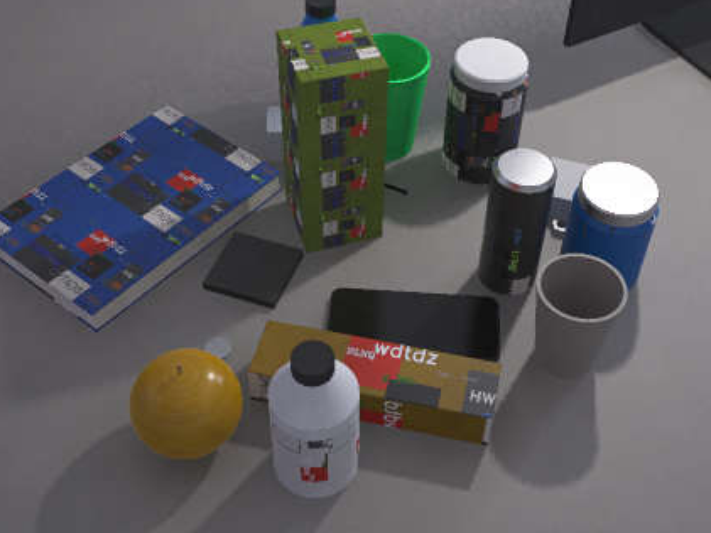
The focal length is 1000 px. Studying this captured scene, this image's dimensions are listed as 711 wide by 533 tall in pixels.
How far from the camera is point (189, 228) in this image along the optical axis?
909 mm

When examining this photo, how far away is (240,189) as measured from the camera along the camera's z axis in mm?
944

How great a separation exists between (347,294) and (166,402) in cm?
21.2

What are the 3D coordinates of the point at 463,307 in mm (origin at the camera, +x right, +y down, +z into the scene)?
(94, 36, 867)

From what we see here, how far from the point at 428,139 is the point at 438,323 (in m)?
0.25

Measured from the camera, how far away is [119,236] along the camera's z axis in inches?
35.48

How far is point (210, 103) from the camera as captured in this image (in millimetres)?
1065

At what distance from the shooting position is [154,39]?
114.1 cm

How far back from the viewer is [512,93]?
90.4cm

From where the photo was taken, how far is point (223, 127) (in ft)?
3.41

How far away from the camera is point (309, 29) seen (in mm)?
824

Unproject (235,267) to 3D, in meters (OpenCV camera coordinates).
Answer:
(-0.106, 0.001, 0.897)

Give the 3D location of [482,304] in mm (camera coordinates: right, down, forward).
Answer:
(111, 33, 870)

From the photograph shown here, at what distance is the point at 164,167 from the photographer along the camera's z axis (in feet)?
3.16

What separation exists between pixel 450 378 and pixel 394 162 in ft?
0.98
